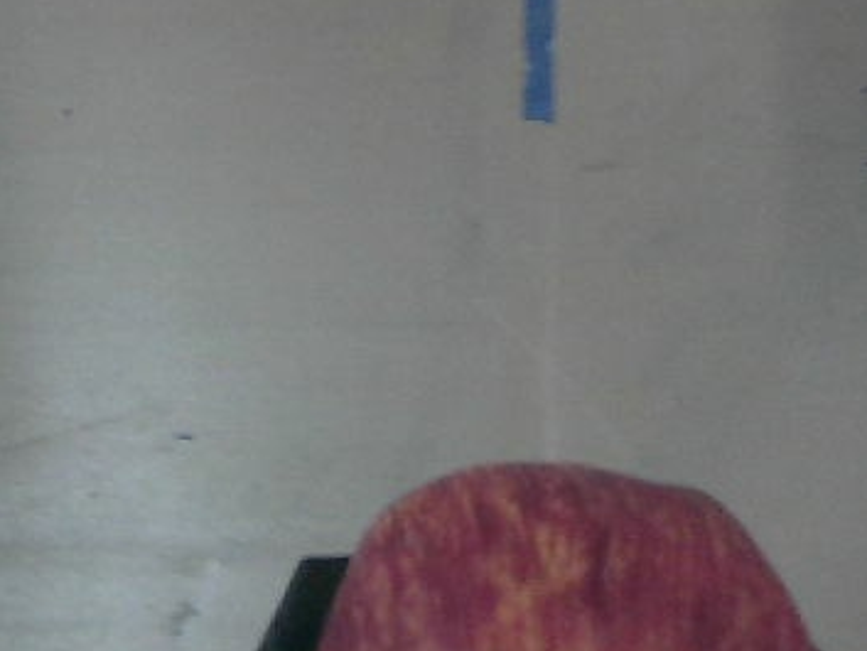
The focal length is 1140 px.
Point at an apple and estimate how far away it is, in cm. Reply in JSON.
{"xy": [556, 627], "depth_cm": 11.8}
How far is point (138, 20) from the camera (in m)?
0.365
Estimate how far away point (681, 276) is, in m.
0.368
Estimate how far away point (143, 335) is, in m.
0.372
